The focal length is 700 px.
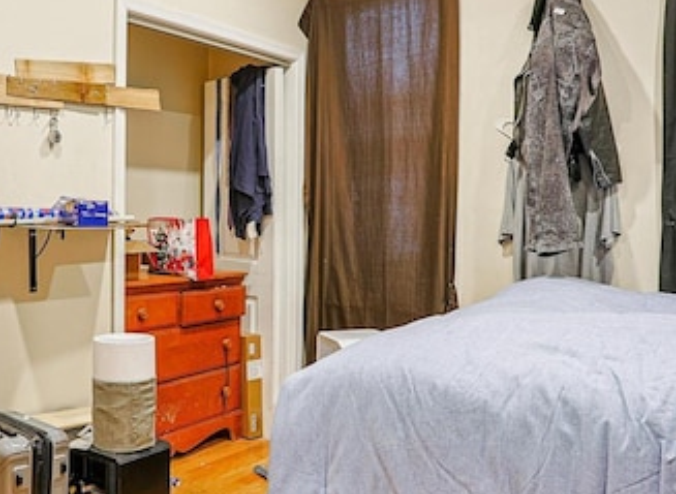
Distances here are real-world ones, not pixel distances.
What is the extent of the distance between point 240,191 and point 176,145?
0.65m

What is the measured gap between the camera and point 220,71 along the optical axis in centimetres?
423

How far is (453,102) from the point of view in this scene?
3271mm

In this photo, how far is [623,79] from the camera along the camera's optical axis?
9.65ft

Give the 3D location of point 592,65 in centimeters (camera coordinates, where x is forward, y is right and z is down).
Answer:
(286, 99, -72)

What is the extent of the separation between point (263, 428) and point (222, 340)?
1.88ft

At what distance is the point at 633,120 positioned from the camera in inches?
115

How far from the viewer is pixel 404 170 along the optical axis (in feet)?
11.2

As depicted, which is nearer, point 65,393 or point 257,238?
point 65,393

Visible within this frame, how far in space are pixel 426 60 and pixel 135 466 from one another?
7.39 feet

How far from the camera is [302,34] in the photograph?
3689 mm

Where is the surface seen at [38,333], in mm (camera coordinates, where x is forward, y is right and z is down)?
(2416, -1081, 313)

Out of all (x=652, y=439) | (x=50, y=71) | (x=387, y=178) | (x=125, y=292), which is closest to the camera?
(x=652, y=439)

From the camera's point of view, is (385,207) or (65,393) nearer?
(65,393)

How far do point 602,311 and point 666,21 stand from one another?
1.31 meters

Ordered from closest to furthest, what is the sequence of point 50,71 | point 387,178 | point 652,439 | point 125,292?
point 652,439 < point 50,71 < point 125,292 < point 387,178

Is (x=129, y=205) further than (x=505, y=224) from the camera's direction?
Yes

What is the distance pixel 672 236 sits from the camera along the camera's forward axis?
2788mm

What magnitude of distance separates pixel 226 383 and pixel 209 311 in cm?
42

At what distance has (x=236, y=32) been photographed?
3.23m

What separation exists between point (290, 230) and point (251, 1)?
1186 millimetres

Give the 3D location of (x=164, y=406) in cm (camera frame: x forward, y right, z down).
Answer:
(323, -82, 75)

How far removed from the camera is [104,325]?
8.70ft
